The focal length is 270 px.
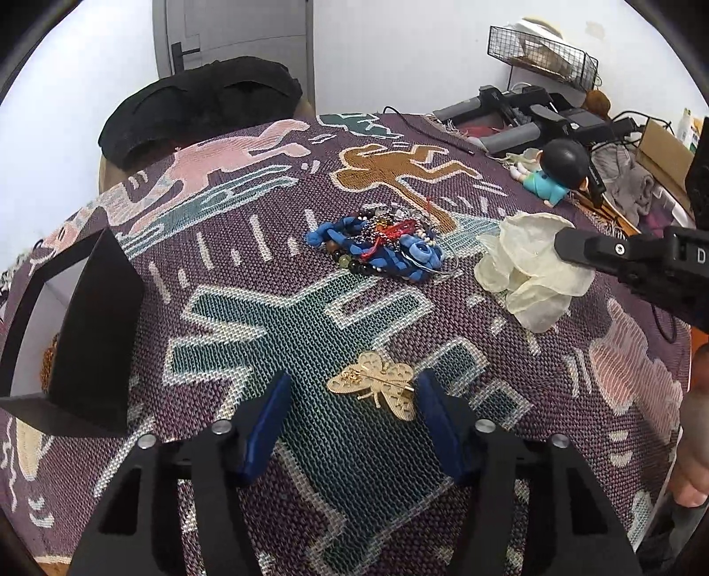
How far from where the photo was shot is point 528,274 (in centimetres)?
12.4

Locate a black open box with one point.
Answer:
[84,328]

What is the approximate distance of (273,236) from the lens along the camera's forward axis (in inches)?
7.59

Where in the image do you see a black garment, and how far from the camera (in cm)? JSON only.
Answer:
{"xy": [204, 104], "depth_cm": 39.0}

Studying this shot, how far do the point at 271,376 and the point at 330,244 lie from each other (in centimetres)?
9.2

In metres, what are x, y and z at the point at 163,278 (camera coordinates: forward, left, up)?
(0.167, 0.143, 0.019)

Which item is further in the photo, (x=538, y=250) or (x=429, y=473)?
(x=538, y=250)

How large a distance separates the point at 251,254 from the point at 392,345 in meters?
0.116

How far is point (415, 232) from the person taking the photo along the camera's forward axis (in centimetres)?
16.7

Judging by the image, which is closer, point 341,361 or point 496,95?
point 341,361

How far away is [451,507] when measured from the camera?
3.46 inches

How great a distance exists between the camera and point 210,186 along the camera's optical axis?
9.85 inches

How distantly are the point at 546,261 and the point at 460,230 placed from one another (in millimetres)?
94

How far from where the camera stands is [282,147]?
0.315 m

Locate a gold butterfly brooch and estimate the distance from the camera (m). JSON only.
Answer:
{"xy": [377, 387], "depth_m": 0.120}

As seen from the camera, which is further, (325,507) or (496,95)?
(496,95)

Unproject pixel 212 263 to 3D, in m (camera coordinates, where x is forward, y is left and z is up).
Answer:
(0.176, 0.103, 0.029)

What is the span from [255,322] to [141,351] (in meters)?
0.082

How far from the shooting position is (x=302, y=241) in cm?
18.9

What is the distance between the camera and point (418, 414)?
114mm
